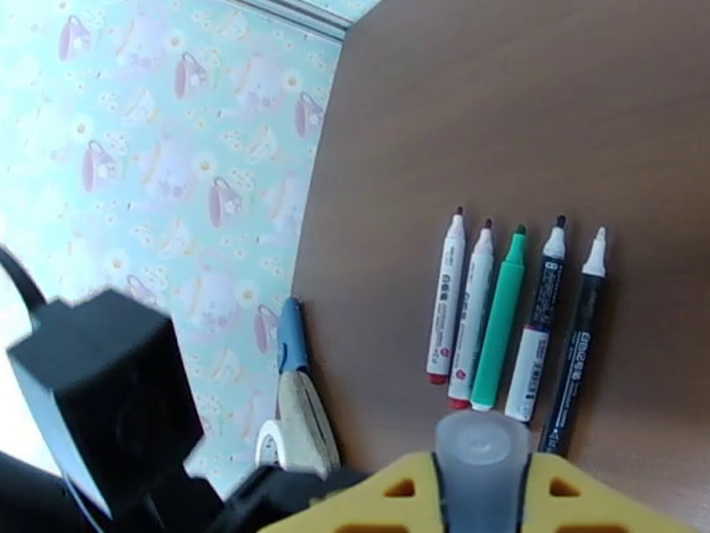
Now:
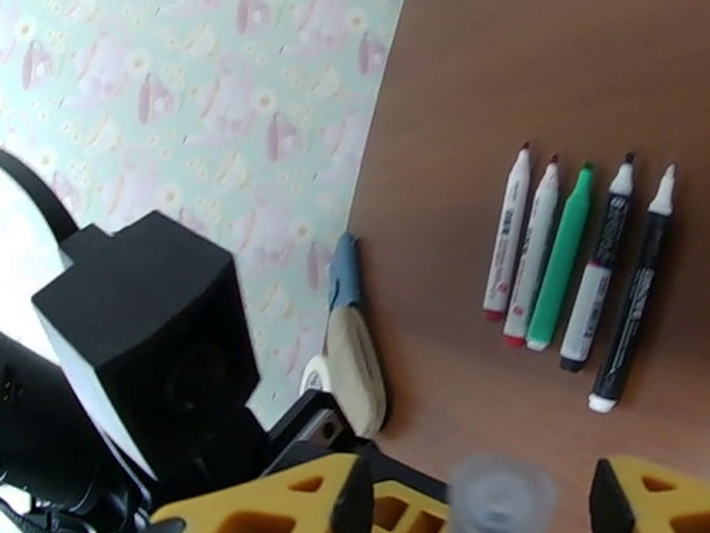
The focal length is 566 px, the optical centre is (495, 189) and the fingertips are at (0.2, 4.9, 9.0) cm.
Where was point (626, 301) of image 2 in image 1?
[565, 362]
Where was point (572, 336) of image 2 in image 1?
[515, 398]
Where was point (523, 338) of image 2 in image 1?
[467, 400]
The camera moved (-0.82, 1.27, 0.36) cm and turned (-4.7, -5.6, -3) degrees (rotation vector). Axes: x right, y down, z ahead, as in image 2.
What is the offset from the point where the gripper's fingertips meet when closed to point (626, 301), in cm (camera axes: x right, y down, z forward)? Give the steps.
In image 1: (565, 362)
Lens distortion: too large to triangulate
Depth ≈ 29.0 cm
Right of the camera ≈ 7.0 cm
Down from the camera ≈ 5.9 cm
Offset = (right, down, depth) − fingertips = (7.0, 5.9, 29.0) − (0.2, 4.9, 9.0) = (6.8, 1.0, 20.0) cm
Between the fingers? no
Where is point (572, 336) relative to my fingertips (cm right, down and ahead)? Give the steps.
In image 1: (515, 398)
Lens distortion: too large to triangulate
Depth ≈ 31.3 cm
Right of the camera ≈ 4.4 cm
Down from the camera ≈ 8.4 cm
Offset = (right, down, depth) − fingertips = (4.4, 8.4, 31.3) − (0.2, 4.9, 9.0) = (4.2, 3.5, 22.3) cm
Between the fingers? no
